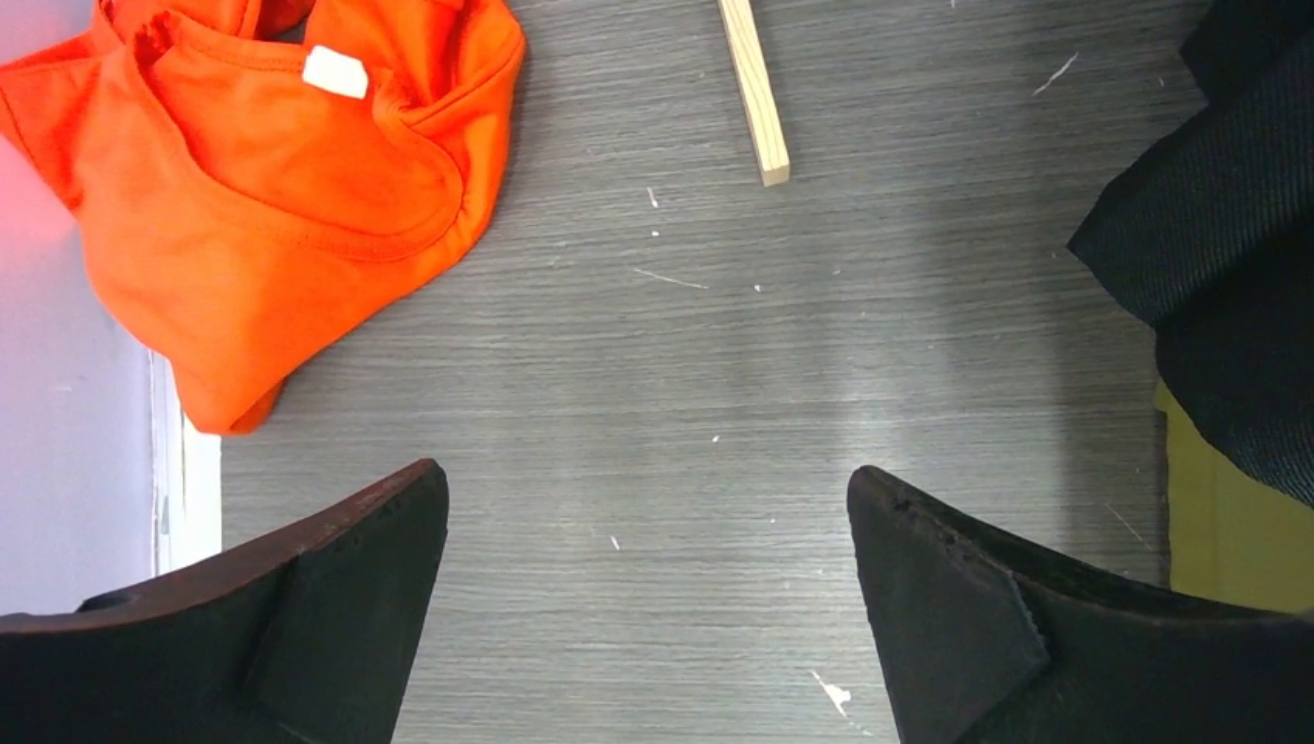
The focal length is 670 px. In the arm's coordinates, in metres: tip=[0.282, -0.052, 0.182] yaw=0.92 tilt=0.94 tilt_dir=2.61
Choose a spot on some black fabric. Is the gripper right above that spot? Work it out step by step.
Black fabric: at (1170, 667)
Where the gripper would land: (709, 434)
Gap right in the image ≈ 0.062 m
Gap up in the image ≈ -0.013 m
Image right, in the arm's axes = (cos(yaw), sin(yaw)) = (cos(0.92), sin(0.92)) = (0.606, 0.796)
Image up, in the arm's axes = (-sin(yaw), cos(yaw)) = (-0.796, 0.606)
Move = gap right · image right + gap up · image up = 0.062 · (0.606, 0.796) + (-0.013) · (-0.796, 0.606) = (0.048, 0.041) m
Target = tip + move = (0.282, -0.052) + (0.048, 0.041) = (0.330, -0.011) m
Distance to move = √(0.048² + 0.041²) = 0.063 m
Lined up (within 0.02 m)? 0.063 ≥ 0.02, so no
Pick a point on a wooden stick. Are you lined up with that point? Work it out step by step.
Wooden stick: at (760, 81)
Where the gripper would land: (709, 434)
Gap right in the image ≈ 0.026 m
Gap up in the image ≈ 0.157 m
Image right, in the arm's axes = (cos(yaw), sin(yaw)) = (cos(0.92), sin(0.92)) = (0.606, 0.796)
Image up, in the arm's axes = (-sin(yaw), cos(yaw)) = (-0.796, 0.606)
Move = gap right · image right + gap up · image up = 0.026 · (0.606, 0.796) + 0.157 · (-0.796, 0.606) = (-0.109, 0.116) m
Target = tip + move = (0.282, -0.052) + (-0.109, 0.116) = (0.173, 0.064) m
Distance to move = √((-0.109)² + 0.116²) = 0.159 m
Lined up (within 0.02 m)? 0.159 ≥ 0.02, so no
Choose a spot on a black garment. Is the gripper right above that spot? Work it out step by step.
Black garment: at (1192, 241)
Where the gripper would land: (709, 434)
Gap right in the image ≈ 0.119 m
Gap up in the image ≈ 0.047 m
Image right, in the arm's axes = (cos(yaw), sin(yaw)) = (cos(0.92), sin(0.92)) = (0.606, 0.796)
Image up, in the arm's axes = (-sin(yaw), cos(yaw)) = (-0.796, 0.606)
Move = gap right · image right + gap up · image up = 0.119 · (0.606, 0.796) + 0.047 · (-0.796, 0.606) = (0.035, 0.123) m
Target = tip + move = (0.282, -0.052) + (0.035, 0.123) = (0.317, 0.071) m
Distance to move = √(0.035² + 0.123²) = 0.128 m
Lined up (within 0.02 m)? 0.128 ≥ 0.02, so no
